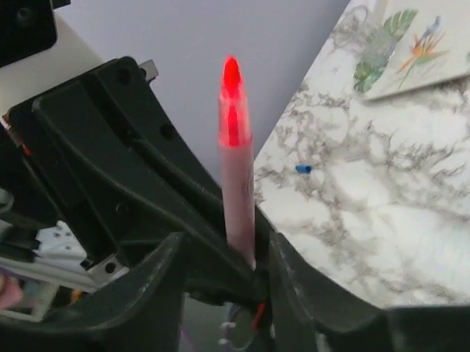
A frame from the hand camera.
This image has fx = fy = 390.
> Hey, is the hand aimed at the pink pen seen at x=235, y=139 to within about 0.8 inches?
No.
